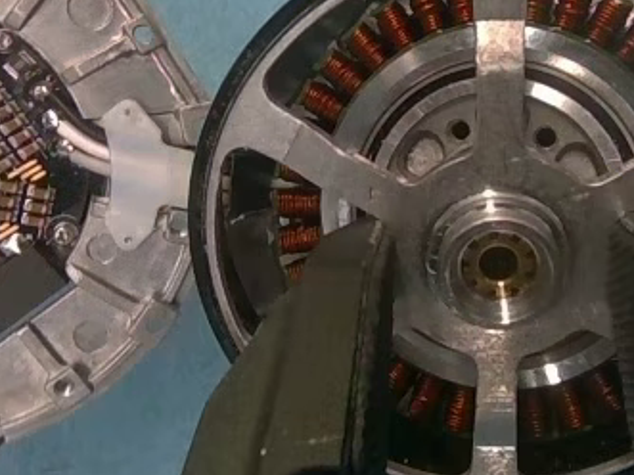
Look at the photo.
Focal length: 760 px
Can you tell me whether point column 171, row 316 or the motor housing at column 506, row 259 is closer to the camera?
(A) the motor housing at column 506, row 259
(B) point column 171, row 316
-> A
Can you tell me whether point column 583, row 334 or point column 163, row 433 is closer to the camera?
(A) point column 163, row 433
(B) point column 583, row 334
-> B
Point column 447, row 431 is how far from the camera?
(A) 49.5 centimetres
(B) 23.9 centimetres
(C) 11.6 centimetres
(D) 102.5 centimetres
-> C
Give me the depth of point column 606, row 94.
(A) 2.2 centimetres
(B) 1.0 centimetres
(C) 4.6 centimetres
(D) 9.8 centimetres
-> D
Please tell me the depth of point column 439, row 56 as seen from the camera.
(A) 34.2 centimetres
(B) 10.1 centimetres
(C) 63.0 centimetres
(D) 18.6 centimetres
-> B
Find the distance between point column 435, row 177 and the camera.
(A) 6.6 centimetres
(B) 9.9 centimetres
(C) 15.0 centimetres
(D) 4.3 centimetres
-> B
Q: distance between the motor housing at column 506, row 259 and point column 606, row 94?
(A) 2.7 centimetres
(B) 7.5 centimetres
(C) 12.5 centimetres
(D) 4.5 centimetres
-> A
